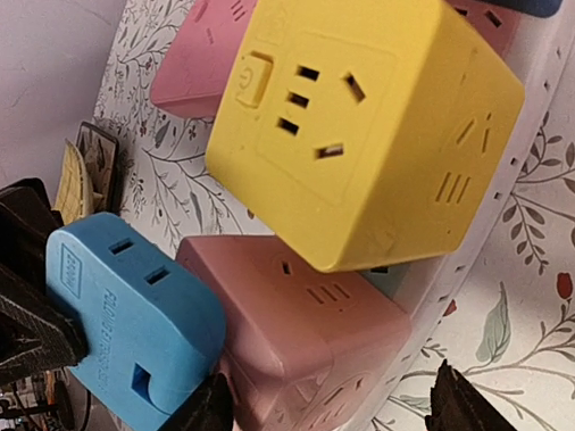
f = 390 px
If the gripper were lined up over the pink cube at <302, 344> but meant to reach the blue plug at <132, 321>, which way should it shift in the image, left or right?
A) left B) right
A
If you were moving the blue plug at <132, 321> instead, would you move it right or left, as the camera sees it, to put it dead centre?
A) left B) right
B
